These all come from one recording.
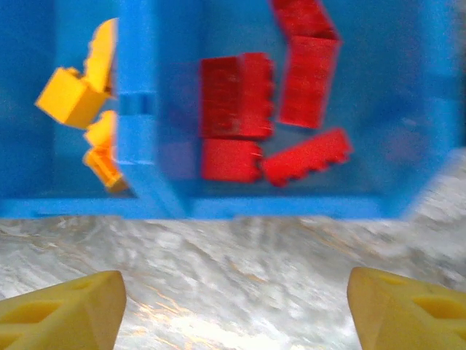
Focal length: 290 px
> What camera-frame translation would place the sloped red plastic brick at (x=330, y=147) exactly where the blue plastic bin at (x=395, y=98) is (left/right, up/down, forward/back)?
right: 0.8 inches, up: 0.9 inches and back: 1.9 inches
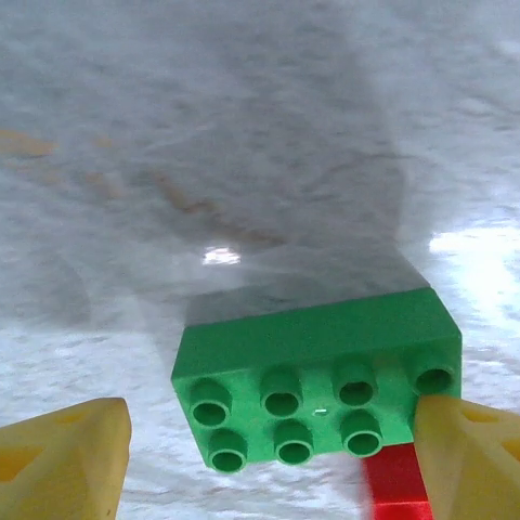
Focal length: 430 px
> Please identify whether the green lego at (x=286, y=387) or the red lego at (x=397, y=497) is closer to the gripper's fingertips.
the green lego
